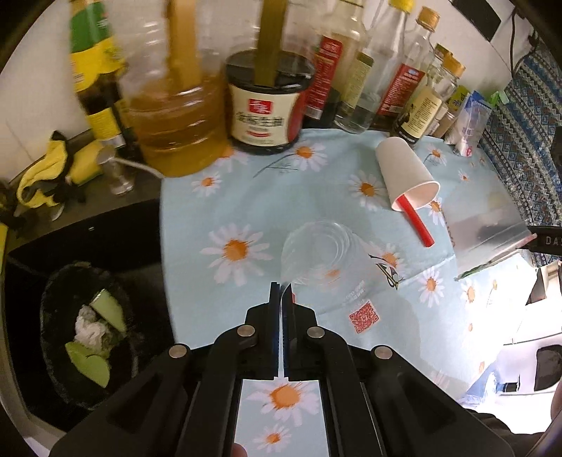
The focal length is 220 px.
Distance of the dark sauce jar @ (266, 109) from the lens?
196 millimeters
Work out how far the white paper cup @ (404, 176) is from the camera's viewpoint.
223 millimeters
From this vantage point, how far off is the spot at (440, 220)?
272 millimeters
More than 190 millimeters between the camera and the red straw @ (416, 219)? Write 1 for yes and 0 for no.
1
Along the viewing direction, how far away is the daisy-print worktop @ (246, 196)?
237 millimeters
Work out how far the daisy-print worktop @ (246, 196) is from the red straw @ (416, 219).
222 millimeters
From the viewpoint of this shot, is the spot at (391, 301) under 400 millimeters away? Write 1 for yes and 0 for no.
1
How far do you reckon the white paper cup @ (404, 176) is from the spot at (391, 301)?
146 millimeters
